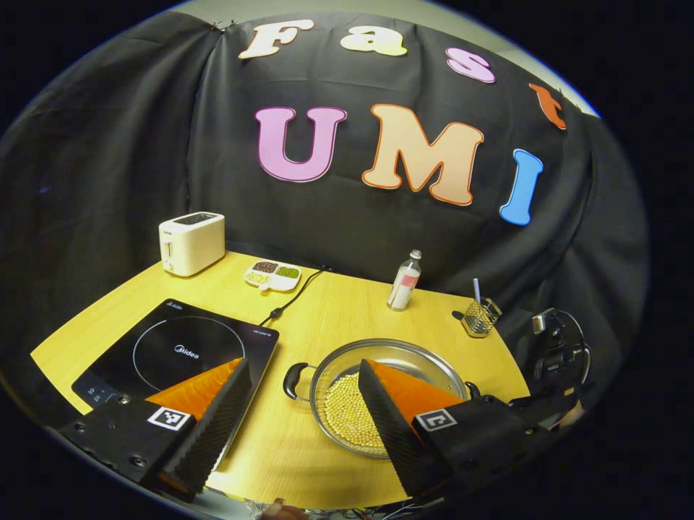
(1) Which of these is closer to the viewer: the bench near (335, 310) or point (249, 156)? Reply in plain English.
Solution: Looking at the bench near (335, 310) and point (249, 156), the camera sits closer to the bench near (335, 310).
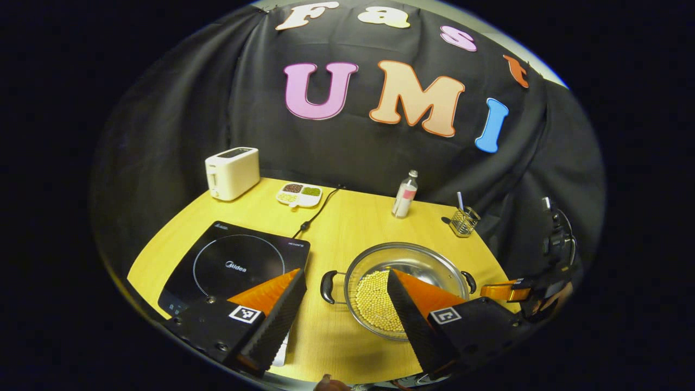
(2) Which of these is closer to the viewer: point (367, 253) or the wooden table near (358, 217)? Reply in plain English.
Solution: Looking at point (367, 253) and the wooden table near (358, 217), the camera sits closer to point (367, 253).
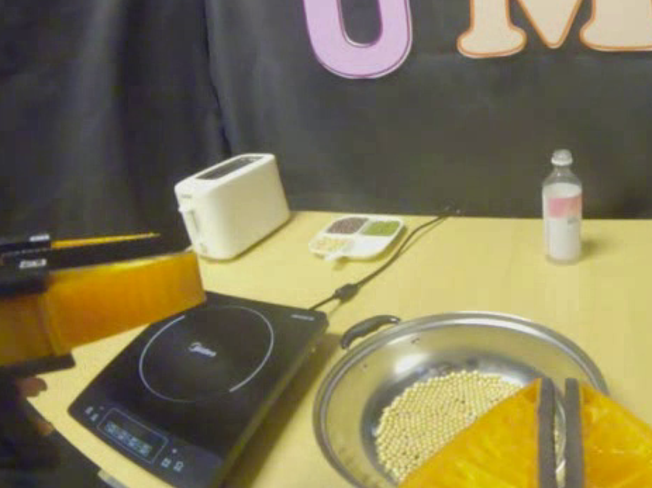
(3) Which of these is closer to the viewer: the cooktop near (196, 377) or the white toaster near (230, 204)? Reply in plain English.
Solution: Looking at the cooktop near (196, 377) and the white toaster near (230, 204), the camera sits closer to the cooktop.
